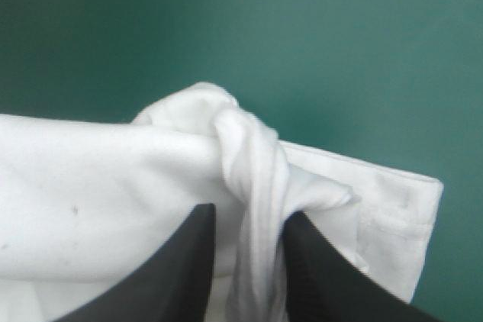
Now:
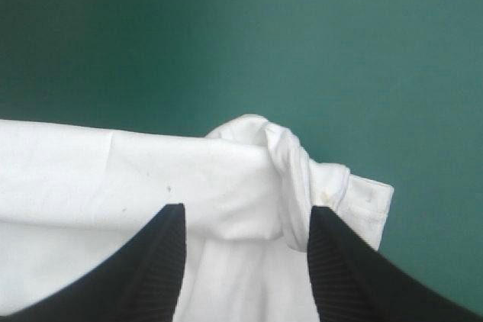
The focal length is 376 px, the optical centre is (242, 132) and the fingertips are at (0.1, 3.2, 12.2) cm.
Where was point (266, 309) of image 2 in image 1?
out of view
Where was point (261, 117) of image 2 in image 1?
[220, 90]
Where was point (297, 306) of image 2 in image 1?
out of view
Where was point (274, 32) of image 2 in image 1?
out of view
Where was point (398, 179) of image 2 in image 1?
[449, 173]
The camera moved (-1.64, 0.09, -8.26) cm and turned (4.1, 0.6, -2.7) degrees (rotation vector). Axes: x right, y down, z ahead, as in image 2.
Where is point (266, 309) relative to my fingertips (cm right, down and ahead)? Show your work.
Same point in image 1: out of view, so can't triangulate
Estimated depth ≈ 22.7 cm
Right of the camera = (x − centre x) × depth / focal length = (266 − 242) × 22.7 / 376 = 1.4 cm
Down from the camera = (y − centre y) × depth / focal length = (309 − 132) × 22.7 / 376 = 10.7 cm
Offset = (right, down, depth) − fingertips = (1.4, 10.7, 22.7) − (0.1, 3.2, 12.2) = (1.3, 7.5, 10.5) cm
Between the fingers? no
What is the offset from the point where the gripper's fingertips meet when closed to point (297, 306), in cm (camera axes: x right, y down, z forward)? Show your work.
Same point in image 1: out of view, so can't triangulate
Estimated depth ≈ 22.5 cm
Right of the camera = (x − centre x) × depth / focal length = (297 − 242) × 22.5 / 376 = 3.3 cm
Down from the camera = (y − centre y) × depth / focal length = (306 − 132) × 22.5 / 376 = 10.4 cm
Offset = (right, down, depth) − fingertips = (3.3, 10.4, 22.5) − (0.1, 3.2, 12.2) = (3.2, 7.2, 10.3) cm
Between the fingers? no
